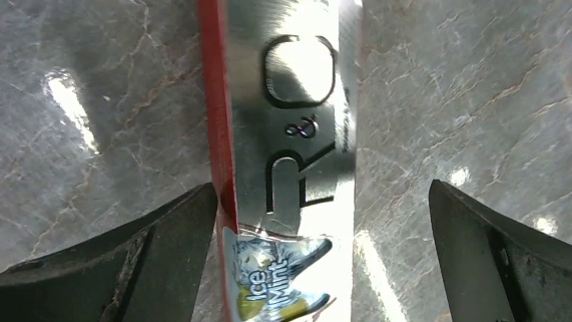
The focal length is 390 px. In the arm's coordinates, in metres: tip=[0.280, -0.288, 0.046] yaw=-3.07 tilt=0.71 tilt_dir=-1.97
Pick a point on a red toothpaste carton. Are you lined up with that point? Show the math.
Red toothpaste carton: at (281, 37)
Spot straight below the gripper: (321, 193)
Offset right in the picture ≈ -0.016 m
Offset up in the picture ≈ 0.056 m
Picture right, in the arm's axes = (cos(yaw), sin(yaw)) = (cos(-3.07), sin(-3.07)) = (-0.997, -0.072)
Picture up, in the arm's axes = (-sin(yaw), cos(yaw)) = (0.072, -0.997)
Move = offset right × picture right + offset up × picture up = -0.016 × (-0.997, -0.072) + 0.056 × (0.072, -0.997) = (0.020, -0.055) m
New position = tip + move = (0.280, -0.288) + (0.020, -0.055) = (0.300, -0.343) m
Length of the move = √(0.020² + (-0.055)²) = 0.059 m
Lined up (within 0.02 m)? 0.059 ≥ 0.02, so no
